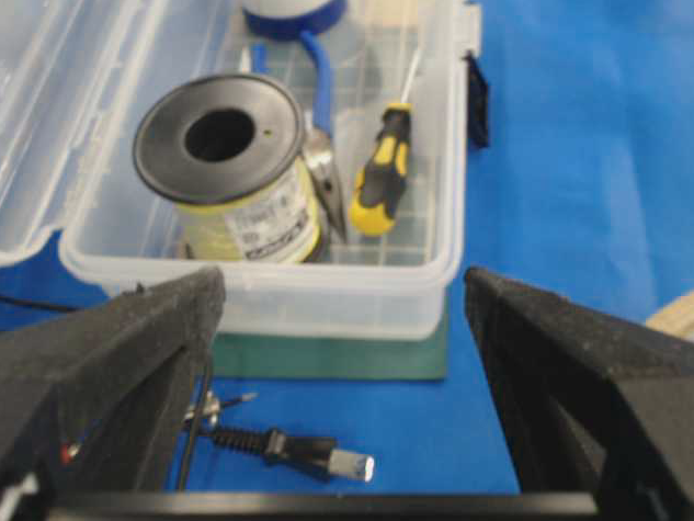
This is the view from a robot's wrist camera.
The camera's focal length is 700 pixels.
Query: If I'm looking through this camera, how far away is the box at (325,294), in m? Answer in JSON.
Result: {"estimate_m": 0.320}
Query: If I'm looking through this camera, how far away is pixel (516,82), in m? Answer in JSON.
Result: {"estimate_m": 0.467}
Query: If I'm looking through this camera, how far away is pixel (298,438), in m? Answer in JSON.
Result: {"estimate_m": 0.329}
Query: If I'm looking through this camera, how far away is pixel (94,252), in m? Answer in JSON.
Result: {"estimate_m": 0.346}
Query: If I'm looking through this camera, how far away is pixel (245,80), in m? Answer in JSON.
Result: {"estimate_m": 0.354}
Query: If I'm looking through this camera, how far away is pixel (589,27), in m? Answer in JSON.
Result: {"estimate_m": 0.489}
